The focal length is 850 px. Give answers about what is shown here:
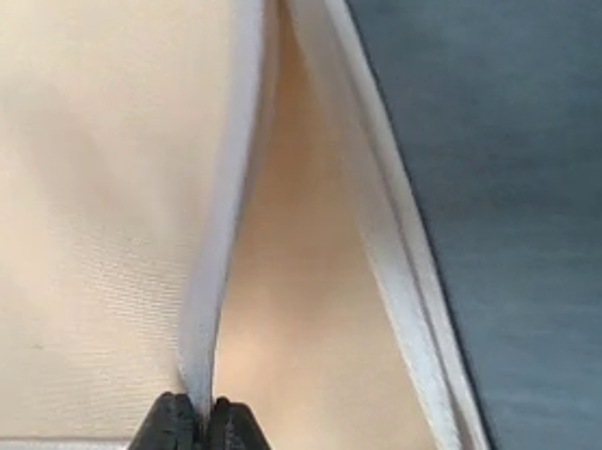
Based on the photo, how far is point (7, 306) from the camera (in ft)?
0.734

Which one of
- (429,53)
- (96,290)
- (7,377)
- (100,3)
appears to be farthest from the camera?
(7,377)

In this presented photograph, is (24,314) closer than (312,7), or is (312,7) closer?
(312,7)

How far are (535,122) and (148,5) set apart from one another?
7.9cm

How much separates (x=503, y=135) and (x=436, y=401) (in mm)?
60

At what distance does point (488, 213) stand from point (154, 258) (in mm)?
73

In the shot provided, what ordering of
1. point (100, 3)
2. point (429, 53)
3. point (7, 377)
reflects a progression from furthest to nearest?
point (7, 377), point (100, 3), point (429, 53)

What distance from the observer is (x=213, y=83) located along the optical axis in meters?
0.171

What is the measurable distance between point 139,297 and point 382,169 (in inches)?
2.51

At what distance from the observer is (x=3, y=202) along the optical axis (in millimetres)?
215

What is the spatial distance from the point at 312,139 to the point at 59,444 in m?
0.113

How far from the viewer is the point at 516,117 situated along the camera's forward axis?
15.5 centimetres

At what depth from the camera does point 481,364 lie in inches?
7.04

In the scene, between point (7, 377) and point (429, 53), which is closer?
point (429, 53)

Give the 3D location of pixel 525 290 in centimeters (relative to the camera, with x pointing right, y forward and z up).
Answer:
(4.3, 16.7, -1.3)

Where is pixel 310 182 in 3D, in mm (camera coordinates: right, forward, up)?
(2, 179, 8)

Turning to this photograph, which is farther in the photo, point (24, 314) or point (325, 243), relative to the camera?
point (24, 314)

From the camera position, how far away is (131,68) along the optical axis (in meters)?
0.181

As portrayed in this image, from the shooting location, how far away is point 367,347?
0.189 metres

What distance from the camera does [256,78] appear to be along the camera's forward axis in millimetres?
163

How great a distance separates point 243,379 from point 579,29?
0.113 meters

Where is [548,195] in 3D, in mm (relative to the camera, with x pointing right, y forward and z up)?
(44, 157, 5)

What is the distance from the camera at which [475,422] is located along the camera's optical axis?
0.181 meters
